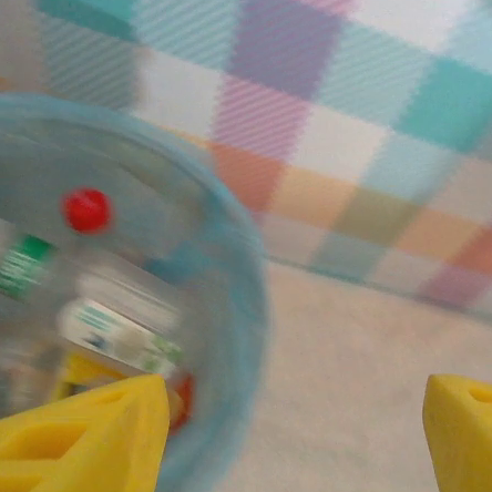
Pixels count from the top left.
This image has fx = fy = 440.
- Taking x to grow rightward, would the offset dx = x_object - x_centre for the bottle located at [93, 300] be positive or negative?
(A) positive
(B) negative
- (B)
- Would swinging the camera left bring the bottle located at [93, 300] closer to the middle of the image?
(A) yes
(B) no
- (A)
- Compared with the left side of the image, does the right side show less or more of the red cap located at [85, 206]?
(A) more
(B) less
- (B)
